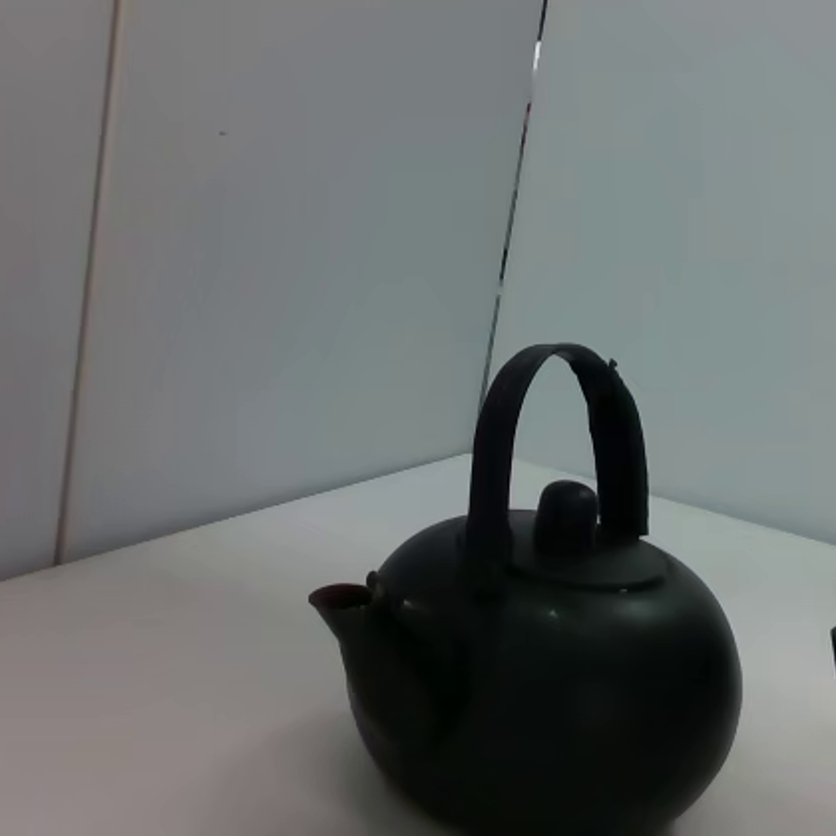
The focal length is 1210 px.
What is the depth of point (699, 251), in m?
0.851
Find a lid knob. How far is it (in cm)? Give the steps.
Position in the image: (566, 510)
Endpoints: (561, 559), (571, 481)
Size in pixels = √((571 − 561)² + (559 − 481)²) = 79 px
True size ≈ 2.6 cm
Depth = focal length × true size / size in pixels = 1210 × 2.6 / 79 = 39.8 cm
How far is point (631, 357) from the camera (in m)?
0.879
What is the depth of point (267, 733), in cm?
43.7
